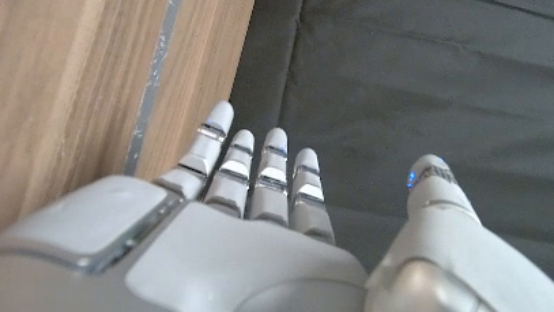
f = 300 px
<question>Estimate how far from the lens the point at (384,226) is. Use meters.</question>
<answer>approximately 0.512 meters</answer>
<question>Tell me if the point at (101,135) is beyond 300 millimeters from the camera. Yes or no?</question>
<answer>no</answer>
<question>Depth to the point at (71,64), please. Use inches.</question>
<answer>approximately 6.1 inches</answer>
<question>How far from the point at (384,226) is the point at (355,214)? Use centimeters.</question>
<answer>approximately 5.5 centimeters</answer>
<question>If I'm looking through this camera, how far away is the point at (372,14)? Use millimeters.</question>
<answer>approximately 503 millimeters</answer>
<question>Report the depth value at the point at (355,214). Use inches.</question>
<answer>approximately 20.1 inches</answer>
